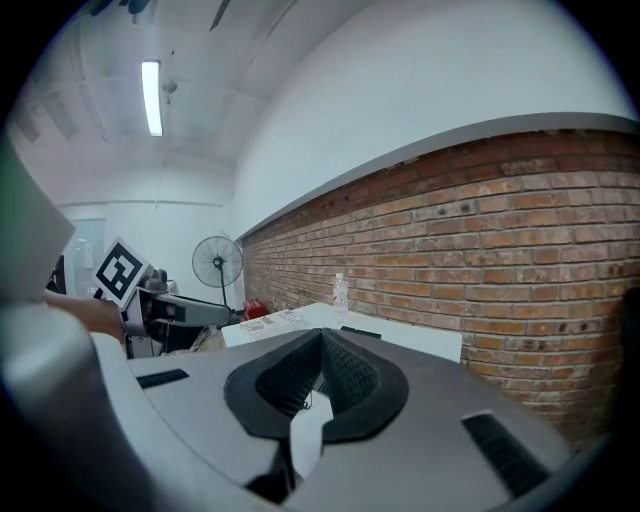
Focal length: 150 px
### Of the spot at (207, 194) and the spot at (407, 257), which sits deeper in the scene?
1. the spot at (407, 257)
2. the spot at (207, 194)
2. the spot at (207, 194)

### How far from the camera would you say the spot at (337, 312) is?
1. 0.66 metres
2. 2.05 metres
3. 0.38 metres
4. 1.17 metres
1. 0.66 metres

### Camera distance of the spot at (264, 149)?
1. 0.67 metres
2. 3.11 metres
3. 0.31 metres
4. 1.44 metres
4. 1.44 metres

### Depth of the spot at (344, 175) from the viewer?
1. 0.47 metres
2. 0.65 metres
3. 0.33 metres
4. 0.92 metres
2. 0.65 metres

### Please estimate how far the spot at (407, 257) lies from the spot at (217, 139).
1. 3.39 metres
2. 4.84 metres
1. 3.39 metres

